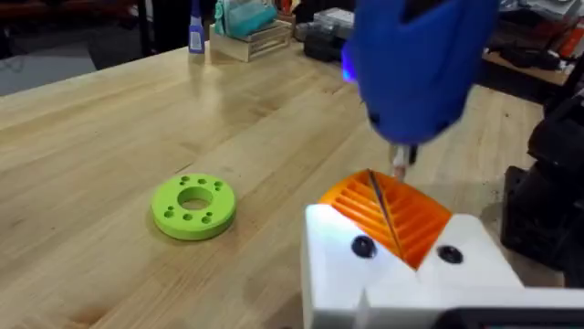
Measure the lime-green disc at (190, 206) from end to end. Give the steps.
Physical span ≈ 8.5 cm
Opposite edges: (151, 206), (234, 206)
Span in pixels = 234 − 151 = 83 px
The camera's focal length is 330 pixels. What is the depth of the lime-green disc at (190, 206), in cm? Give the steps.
Depth = focal length × physical span ÷ span in pixels = 330 × 8.5 ÷ 83 = 33.8 cm
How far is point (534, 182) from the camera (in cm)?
41.1
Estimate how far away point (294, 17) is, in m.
0.909
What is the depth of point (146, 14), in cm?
237.7
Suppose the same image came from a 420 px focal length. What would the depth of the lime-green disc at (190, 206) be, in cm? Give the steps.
Depth = focal length × physical span ÷ span in pixels = 420 × 8.5 ÷ 83 = 43.0 cm
